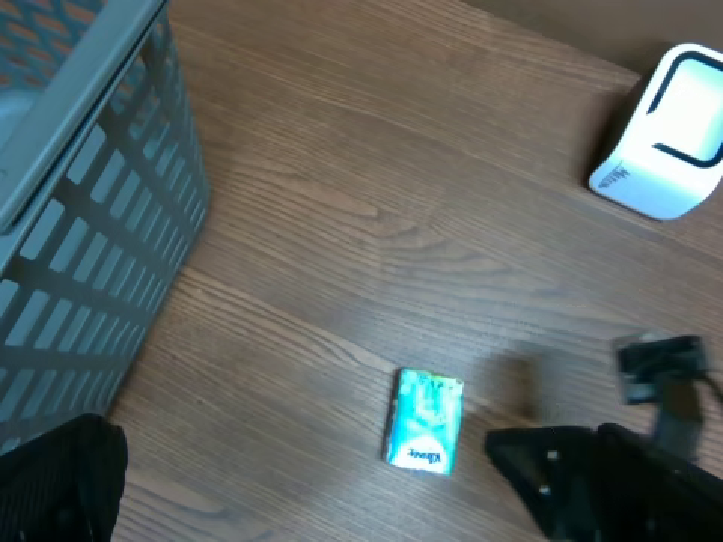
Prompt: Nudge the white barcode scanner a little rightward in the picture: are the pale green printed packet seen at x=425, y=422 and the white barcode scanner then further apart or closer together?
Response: Further apart.

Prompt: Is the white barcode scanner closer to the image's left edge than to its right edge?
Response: No.

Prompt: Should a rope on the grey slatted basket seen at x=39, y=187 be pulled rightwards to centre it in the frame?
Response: Yes.

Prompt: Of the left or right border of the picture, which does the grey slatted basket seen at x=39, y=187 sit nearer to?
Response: Left.

